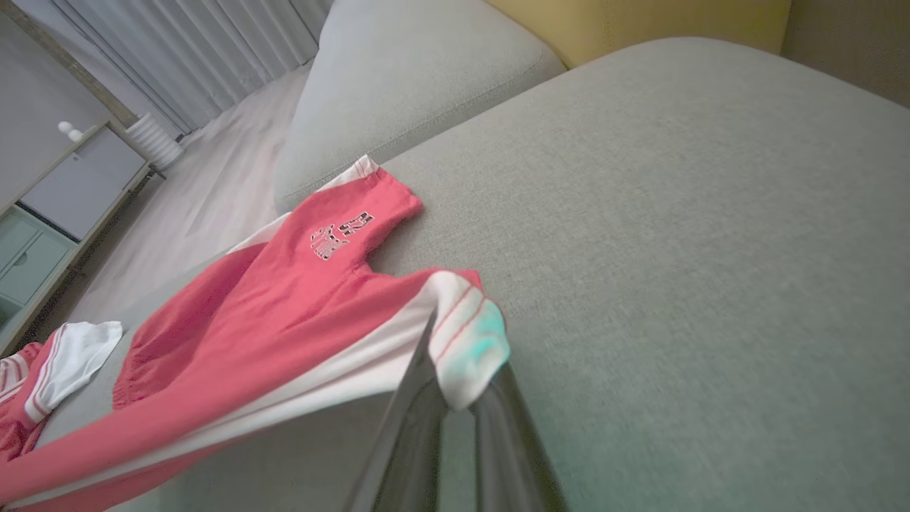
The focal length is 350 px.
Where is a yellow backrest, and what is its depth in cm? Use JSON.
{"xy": [586, 27], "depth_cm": 48.9}
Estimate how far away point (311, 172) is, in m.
0.591
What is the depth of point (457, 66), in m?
0.575
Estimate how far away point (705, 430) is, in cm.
15.3
